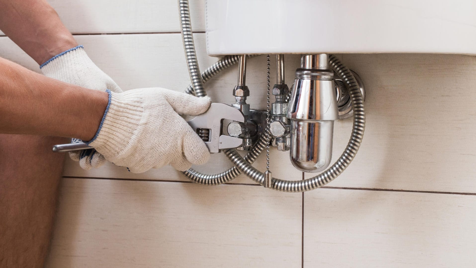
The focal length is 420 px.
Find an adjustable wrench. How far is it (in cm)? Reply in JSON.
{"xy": [195, 124], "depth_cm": 55.4}
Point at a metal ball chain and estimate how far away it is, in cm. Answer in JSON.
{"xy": [268, 111], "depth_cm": 59.2}
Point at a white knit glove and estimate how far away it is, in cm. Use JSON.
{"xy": [151, 130], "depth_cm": 51.9}
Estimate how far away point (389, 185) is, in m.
0.597
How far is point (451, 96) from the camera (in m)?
0.575
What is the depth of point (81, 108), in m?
0.493
